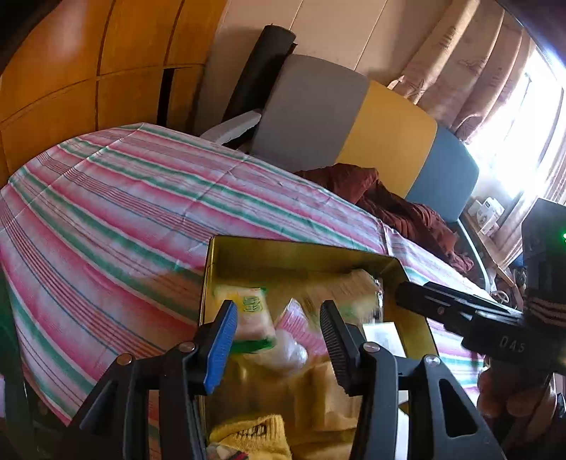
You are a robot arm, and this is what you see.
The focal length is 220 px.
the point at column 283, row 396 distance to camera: 7.1 inches
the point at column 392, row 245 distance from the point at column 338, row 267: 8.4 inches
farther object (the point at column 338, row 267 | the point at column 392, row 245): the point at column 392, row 245
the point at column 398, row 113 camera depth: 27.8 inches
